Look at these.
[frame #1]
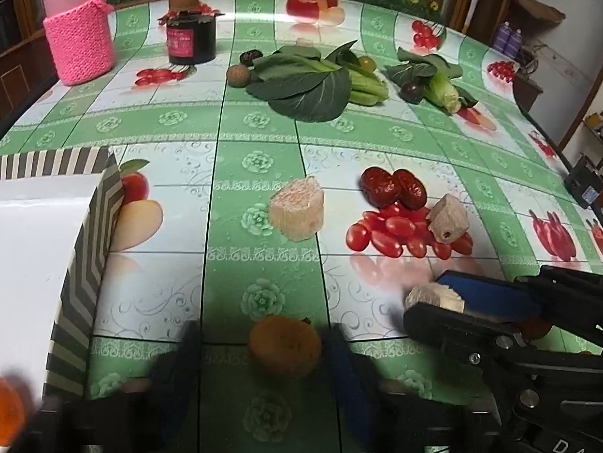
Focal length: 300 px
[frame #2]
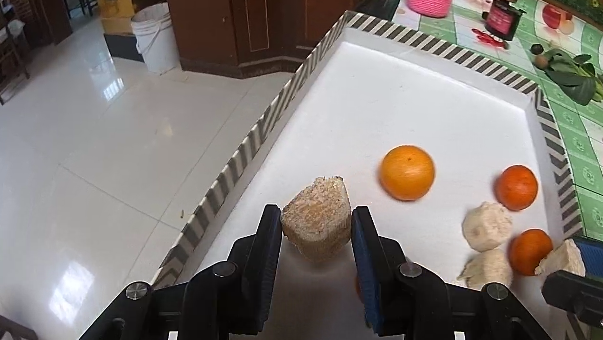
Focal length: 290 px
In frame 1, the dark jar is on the left.
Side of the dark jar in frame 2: right.
